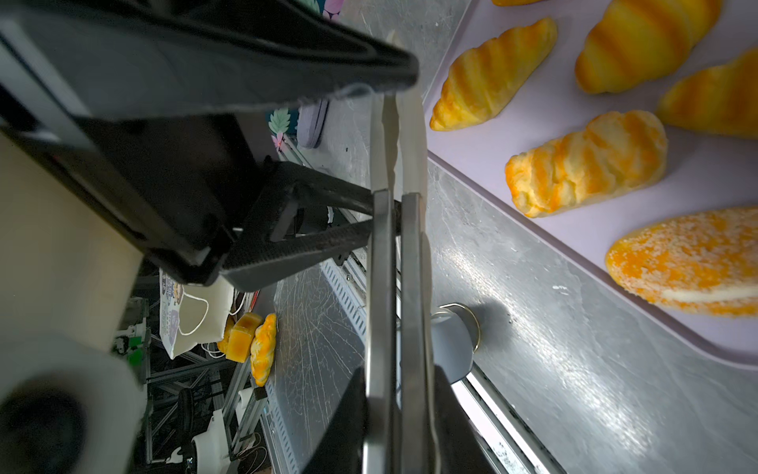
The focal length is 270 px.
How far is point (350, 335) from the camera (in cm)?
45.8
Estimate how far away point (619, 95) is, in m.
0.231
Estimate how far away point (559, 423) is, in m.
0.248
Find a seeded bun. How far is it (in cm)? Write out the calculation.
Pixel: (685, 263)
Edges: (681, 216), (681, 311)
Span in the image = 311 - 216 = 95 px
True span ≈ 5.8 cm
Depth = focal length * true span / span in the image = 270 * 5.8 / 95 = 16.5 cm
